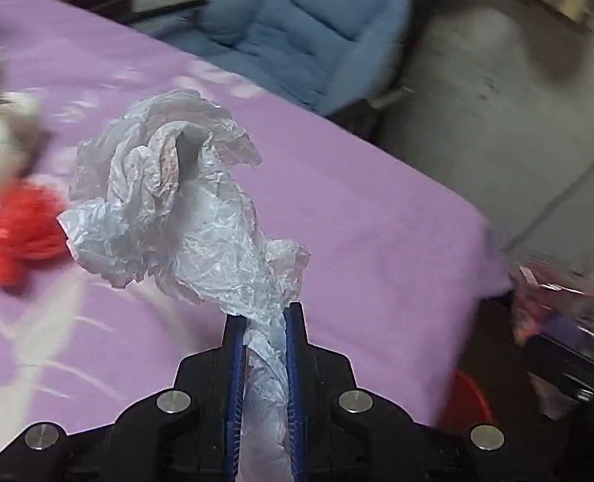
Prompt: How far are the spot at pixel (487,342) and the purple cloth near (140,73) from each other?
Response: 46.9 in

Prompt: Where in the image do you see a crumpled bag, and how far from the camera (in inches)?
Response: (189,198), 4.2 in

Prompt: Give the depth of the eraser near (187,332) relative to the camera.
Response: This image doesn't seem to have an eraser in it.

